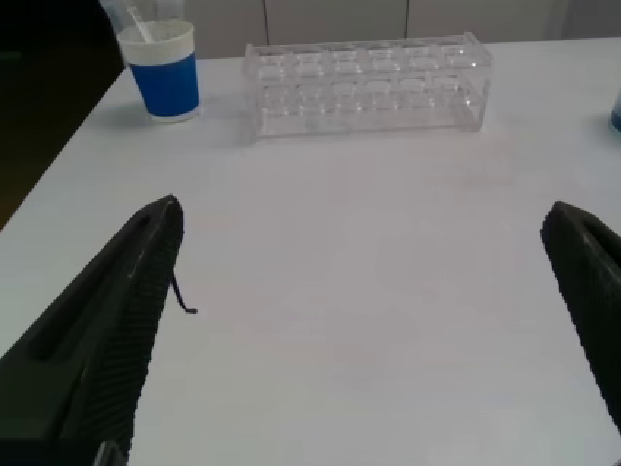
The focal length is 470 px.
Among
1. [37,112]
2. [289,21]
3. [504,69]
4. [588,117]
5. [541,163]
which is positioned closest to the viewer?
[541,163]

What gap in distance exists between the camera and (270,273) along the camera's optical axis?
34.2 cm

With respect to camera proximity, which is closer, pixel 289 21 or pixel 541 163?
pixel 541 163

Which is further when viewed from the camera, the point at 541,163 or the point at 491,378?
the point at 541,163

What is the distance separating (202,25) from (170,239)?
4.324 ft

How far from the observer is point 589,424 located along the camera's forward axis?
246mm

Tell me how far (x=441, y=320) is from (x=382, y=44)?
0.324m

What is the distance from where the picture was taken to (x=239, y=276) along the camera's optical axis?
0.341 m

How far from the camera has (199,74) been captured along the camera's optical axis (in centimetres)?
62.5

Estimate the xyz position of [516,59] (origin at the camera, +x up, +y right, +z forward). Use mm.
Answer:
(226, 269, 609)

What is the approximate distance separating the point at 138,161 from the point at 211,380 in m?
0.267

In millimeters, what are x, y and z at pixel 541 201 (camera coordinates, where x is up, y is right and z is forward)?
(26, 191, 387)

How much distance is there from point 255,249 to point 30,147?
208.3 cm

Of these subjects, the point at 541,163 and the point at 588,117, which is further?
the point at 588,117

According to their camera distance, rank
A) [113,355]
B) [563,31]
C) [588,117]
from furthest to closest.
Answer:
[563,31]
[588,117]
[113,355]

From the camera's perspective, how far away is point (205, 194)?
1.375ft

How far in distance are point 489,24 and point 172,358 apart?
1.205 metres

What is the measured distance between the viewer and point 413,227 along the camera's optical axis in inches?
14.62

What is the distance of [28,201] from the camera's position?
422 millimetres

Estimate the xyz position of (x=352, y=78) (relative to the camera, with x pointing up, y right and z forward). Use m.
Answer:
(0.150, 0.041, 0.458)

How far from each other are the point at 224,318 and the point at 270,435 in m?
0.087

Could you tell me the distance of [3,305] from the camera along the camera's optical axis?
13.08 inches

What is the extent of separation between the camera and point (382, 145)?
1.523 ft
